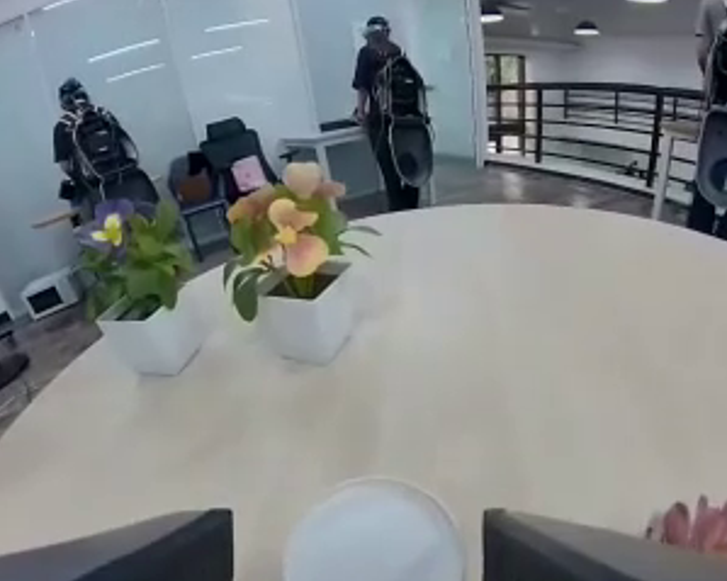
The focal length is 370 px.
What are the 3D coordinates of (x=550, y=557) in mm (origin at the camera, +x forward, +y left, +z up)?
(56, -37, -51)

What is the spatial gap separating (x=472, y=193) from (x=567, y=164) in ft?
4.165

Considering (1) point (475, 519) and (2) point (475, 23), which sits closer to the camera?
(1) point (475, 519)

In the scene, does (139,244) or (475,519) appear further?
(139,244)

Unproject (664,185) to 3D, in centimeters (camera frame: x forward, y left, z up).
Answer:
(189.5, -184.6, 69.1)

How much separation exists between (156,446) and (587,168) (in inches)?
165.86

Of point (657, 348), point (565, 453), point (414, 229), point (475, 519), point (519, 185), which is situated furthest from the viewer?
point (519, 185)

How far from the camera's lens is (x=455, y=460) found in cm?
20.2

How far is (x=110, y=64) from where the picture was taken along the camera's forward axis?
7.841 feet

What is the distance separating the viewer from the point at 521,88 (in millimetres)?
3623

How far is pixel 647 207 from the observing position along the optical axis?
256.9 cm

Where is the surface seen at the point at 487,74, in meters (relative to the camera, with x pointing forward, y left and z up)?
(3.898, -1.414, 2.518)

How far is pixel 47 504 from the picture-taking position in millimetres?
188

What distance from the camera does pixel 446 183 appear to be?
147.60 inches

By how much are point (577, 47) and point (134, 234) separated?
5568 mm

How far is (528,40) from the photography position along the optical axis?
3975 millimetres

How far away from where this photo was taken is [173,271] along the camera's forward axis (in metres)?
0.292

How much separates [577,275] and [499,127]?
14.566ft

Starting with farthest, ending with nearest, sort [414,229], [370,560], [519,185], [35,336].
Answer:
[519,185] > [35,336] > [414,229] > [370,560]

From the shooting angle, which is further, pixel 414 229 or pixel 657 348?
pixel 414 229

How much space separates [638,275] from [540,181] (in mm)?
3591

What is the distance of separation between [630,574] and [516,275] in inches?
14.91

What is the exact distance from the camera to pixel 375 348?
30.9 cm
